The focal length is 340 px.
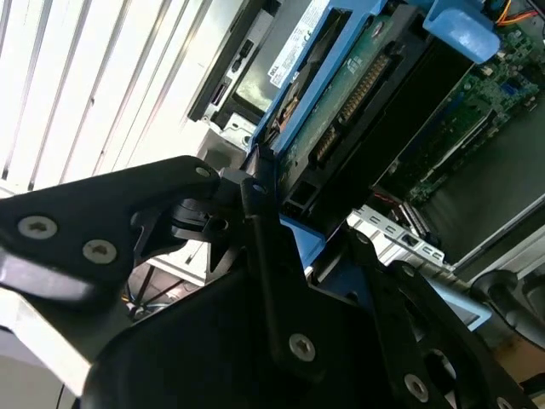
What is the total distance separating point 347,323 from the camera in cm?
8.4

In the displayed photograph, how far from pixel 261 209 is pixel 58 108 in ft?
1.588

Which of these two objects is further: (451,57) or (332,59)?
(332,59)

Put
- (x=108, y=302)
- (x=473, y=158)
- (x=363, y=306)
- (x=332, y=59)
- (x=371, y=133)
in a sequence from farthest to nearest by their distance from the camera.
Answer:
(x=473, y=158) → (x=332, y=59) → (x=371, y=133) → (x=363, y=306) → (x=108, y=302)

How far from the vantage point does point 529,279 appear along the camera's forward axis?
0.719 m

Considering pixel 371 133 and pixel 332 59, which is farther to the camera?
pixel 332 59

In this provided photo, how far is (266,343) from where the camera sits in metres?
0.064

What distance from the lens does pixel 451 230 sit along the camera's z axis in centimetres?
43.8

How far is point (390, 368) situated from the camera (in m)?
0.070

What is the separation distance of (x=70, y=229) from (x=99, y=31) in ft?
1.451

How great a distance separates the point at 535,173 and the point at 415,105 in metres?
0.350

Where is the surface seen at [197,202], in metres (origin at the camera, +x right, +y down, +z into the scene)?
(-0.023, 0.000, 0.107)

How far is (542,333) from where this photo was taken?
0.554m

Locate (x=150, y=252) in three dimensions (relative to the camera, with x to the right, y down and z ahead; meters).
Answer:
(-0.035, 0.014, 0.097)

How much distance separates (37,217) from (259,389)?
0.055 meters

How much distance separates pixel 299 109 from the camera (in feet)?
0.508

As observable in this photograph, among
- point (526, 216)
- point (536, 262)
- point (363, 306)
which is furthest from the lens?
point (536, 262)

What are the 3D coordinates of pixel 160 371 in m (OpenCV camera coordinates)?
(-0.018, 0.028, 0.056)

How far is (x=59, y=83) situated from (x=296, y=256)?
493mm

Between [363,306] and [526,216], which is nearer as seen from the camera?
[363,306]

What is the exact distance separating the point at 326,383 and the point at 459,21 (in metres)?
0.096

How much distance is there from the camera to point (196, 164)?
11.2 cm

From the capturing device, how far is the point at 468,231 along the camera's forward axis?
1.329 feet
